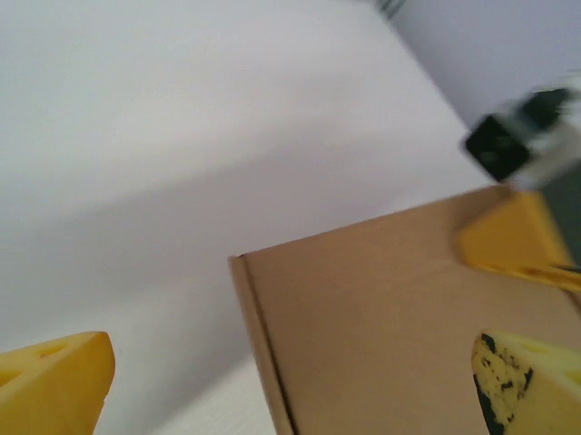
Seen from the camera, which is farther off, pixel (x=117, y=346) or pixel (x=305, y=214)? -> pixel (x=305, y=214)
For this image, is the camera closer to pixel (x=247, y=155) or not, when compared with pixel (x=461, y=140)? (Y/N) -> Y
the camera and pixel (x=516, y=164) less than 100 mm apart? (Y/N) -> N
